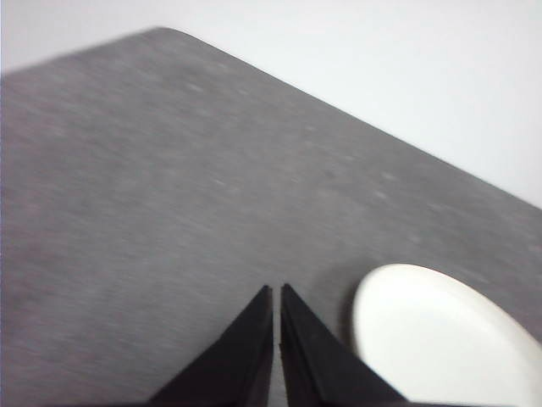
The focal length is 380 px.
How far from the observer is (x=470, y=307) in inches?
13.88

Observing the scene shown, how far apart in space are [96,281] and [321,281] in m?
0.171

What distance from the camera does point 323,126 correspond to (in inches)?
23.96

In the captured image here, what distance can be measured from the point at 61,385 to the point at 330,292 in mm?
198

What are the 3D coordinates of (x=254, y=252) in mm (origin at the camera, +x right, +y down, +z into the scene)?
(-19, 39, 313)

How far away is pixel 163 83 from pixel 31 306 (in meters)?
0.348

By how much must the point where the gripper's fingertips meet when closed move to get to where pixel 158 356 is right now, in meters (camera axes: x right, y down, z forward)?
(-0.067, 0.055, 0.092)

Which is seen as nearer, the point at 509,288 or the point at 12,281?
the point at 12,281

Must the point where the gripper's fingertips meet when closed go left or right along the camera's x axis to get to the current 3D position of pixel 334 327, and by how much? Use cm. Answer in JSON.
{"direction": "right", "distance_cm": 4.1}

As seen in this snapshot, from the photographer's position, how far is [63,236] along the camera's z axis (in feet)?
0.817

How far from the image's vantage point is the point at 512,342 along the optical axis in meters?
0.337

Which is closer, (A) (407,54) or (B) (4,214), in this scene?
(B) (4,214)

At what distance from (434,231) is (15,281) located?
434 mm

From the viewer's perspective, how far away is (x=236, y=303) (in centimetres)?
26.5

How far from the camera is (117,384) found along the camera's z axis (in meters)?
0.194

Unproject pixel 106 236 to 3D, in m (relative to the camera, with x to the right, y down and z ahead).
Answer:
(-0.116, 0.022, 0.263)

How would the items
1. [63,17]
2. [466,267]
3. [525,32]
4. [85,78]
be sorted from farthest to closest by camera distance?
[63,17], [525,32], [466,267], [85,78]

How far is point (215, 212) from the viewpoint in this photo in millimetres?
332

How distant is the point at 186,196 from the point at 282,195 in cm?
10.7

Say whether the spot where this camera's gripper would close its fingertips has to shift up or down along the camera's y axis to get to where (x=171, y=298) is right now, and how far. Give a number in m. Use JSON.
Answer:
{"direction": "down", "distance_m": 0.031}

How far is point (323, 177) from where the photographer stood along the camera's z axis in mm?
470

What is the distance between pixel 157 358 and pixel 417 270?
235 millimetres

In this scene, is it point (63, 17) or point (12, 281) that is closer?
point (12, 281)

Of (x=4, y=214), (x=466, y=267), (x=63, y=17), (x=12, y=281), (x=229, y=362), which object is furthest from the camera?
(x=63, y=17)

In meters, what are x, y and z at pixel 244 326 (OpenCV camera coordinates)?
(-0.008, 0.030, 0.093)

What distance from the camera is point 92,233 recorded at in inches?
10.27

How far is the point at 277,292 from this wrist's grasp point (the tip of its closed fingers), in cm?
17.1
